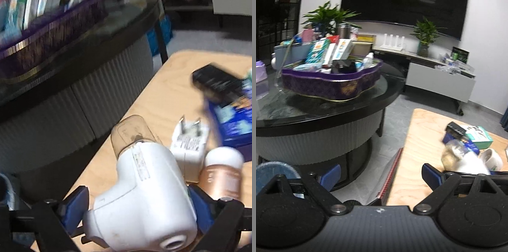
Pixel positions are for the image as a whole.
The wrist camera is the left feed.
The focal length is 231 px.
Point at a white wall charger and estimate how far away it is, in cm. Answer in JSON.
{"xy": [190, 140], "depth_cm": 18.0}
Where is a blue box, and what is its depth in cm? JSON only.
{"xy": [243, 119], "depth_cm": 19.3}
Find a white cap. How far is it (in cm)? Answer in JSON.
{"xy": [225, 156], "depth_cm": 16.8}
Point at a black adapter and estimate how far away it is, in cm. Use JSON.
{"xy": [215, 78], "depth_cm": 21.3}
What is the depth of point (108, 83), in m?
0.456
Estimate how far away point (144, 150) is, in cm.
12.5
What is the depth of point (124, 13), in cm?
42.8
